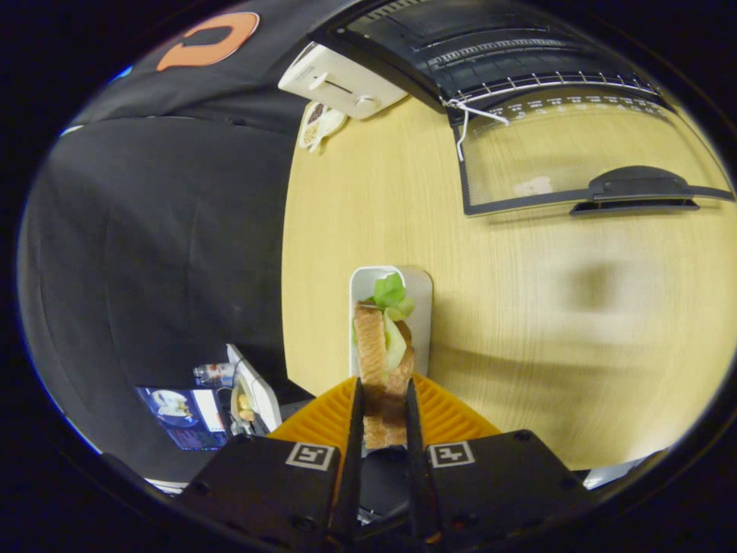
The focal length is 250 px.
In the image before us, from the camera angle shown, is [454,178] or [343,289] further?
[343,289]

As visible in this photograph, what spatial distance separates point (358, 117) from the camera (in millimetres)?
303

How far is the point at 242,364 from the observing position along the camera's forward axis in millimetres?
754

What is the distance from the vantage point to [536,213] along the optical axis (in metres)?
0.165

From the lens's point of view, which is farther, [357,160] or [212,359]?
[212,359]

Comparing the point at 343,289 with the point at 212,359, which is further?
the point at 212,359

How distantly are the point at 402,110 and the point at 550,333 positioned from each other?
0.364 meters

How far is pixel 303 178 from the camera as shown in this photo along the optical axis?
16.72 inches

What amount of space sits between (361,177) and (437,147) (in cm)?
11.6

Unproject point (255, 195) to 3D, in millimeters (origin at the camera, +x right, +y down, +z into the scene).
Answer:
(-404, -327, 766)

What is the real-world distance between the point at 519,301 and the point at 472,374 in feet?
0.280

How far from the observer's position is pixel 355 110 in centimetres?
28.1

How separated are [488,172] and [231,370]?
1059 millimetres

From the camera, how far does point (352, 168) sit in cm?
32.9

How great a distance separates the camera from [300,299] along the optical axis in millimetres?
398

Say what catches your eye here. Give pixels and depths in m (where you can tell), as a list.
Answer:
- dark toaster oven (494, 54)
- lit screen (183, 415)
- dark handle (635, 188)
- narrow white tray (421, 310): 0.211 m
- white control box (340, 81)
- wire rack (547, 81)

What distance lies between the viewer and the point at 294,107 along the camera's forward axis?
54.7cm

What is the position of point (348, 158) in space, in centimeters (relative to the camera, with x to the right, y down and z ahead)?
(-3.3, -20.7, 33.9)
